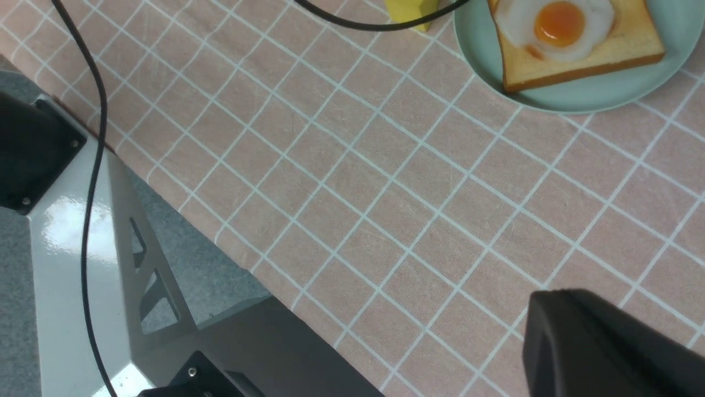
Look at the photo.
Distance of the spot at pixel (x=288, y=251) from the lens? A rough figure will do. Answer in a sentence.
The image puts the spot at pixel (x=288, y=251) at a depth of 43 cm.

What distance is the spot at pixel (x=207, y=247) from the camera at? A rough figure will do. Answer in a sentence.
The camera is separated from the spot at pixel (x=207, y=247) by 132 cm.

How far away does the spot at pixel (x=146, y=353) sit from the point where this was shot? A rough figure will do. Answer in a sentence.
The spot at pixel (x=146, y=353) is at a depth of 55 cm.

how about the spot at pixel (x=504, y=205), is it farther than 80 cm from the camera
Nope.

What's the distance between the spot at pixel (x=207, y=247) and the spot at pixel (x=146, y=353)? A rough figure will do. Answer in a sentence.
Measured point to point, the spot at pixel (x=207, y=247) and the spot at pixel (x=146, y=353) are 80 cm apart.

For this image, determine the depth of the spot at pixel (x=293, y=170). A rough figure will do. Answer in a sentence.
Seen from the camera, the spot at pixel (x=293, y=170) lies at a depth of 44 cm.

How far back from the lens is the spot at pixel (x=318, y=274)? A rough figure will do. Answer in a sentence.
The distance between the lens and the spot at pixel (x=318, y=274) is 42 cm.

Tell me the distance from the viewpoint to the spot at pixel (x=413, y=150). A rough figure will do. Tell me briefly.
The spot at pixel (x=413, y=150) sits 42 cm from the camera.

